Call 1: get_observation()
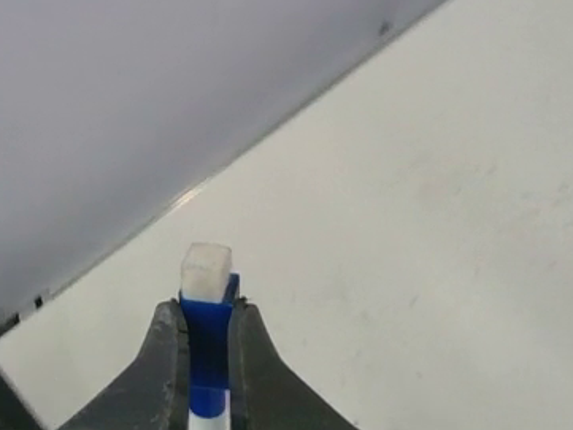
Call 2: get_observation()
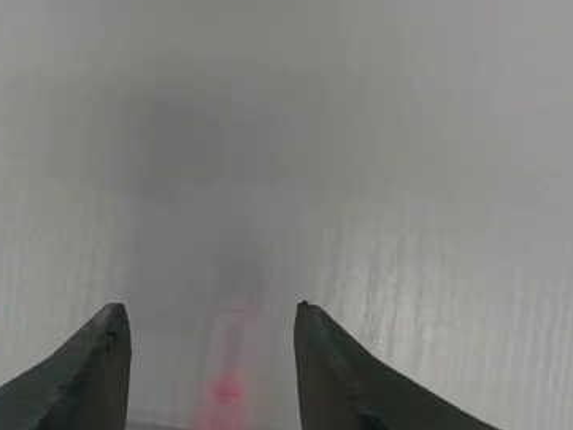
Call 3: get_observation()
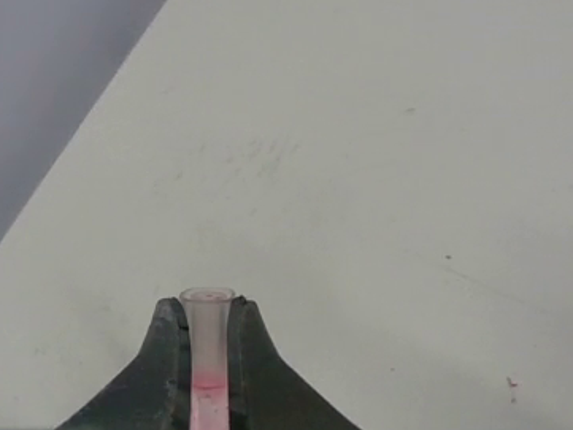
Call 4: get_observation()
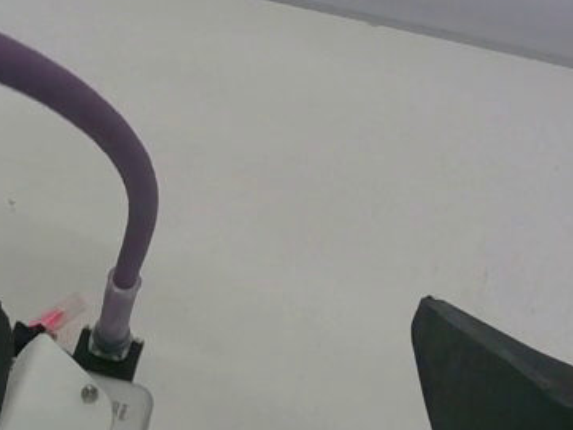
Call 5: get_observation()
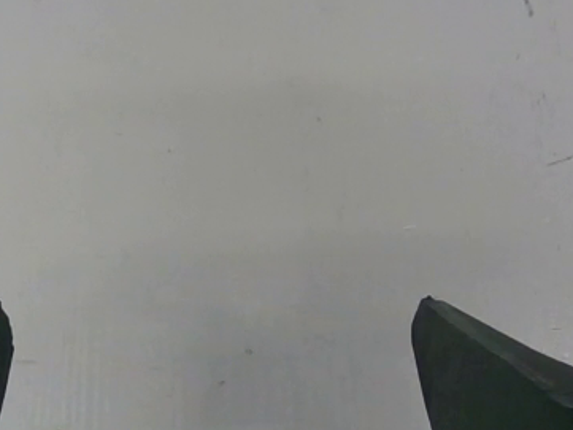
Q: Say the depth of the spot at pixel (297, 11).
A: 30.5 cm
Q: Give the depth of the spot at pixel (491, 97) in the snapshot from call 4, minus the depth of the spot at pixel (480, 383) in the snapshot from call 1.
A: 18.4 cm
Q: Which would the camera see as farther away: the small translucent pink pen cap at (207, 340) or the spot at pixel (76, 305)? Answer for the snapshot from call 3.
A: the spot at pixel (76, 305)
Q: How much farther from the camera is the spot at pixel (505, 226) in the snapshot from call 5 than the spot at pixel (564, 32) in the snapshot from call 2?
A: 9.7 cm
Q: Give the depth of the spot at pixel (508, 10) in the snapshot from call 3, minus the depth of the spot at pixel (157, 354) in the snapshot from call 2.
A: 22.8 cm
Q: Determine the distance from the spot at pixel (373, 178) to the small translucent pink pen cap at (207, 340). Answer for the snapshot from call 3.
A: 29.5 cm
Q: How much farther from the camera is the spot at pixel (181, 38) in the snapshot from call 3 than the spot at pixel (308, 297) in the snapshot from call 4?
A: 15.9 cm
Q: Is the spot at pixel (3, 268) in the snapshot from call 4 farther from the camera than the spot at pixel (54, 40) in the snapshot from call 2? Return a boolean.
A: true
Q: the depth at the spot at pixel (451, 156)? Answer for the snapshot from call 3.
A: 37.7 cm
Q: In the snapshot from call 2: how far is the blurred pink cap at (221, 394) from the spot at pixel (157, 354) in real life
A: 2.0 cm
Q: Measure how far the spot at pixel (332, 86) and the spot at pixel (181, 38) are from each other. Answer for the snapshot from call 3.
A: 20.6 cm
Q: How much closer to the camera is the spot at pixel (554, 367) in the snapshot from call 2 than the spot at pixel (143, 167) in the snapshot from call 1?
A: 52.3 cm
